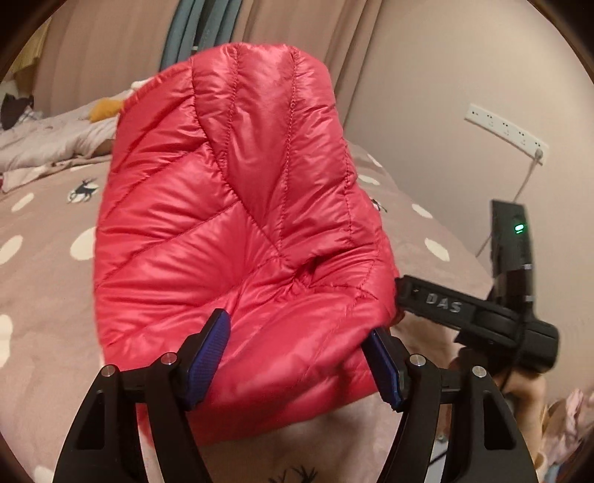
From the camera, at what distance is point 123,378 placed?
0.192ft

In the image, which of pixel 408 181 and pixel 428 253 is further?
pixel 408 181

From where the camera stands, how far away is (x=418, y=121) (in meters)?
0.875

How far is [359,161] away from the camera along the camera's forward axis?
706 mm

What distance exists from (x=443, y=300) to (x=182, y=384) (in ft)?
0.440

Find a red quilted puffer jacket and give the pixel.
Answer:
[230,208]

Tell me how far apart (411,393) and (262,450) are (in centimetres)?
11.4

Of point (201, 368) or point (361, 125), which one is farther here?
point (361, 125)

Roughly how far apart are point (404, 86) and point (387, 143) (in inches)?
14.66

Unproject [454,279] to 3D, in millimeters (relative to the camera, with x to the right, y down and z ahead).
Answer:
(295, 45, 355)

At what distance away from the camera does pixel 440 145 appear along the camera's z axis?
795 millimetres

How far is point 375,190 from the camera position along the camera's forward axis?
576 mm

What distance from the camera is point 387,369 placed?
0.074 meters

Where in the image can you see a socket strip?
[505, 130]

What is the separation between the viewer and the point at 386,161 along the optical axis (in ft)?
3.688

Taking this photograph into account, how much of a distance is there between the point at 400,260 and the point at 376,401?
24.7 cm

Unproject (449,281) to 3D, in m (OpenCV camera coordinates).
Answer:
(0.276, 0.046, 0.346)

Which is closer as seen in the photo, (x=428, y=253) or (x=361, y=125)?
(x=428, y=253)

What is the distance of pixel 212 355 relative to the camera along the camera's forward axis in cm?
8.6
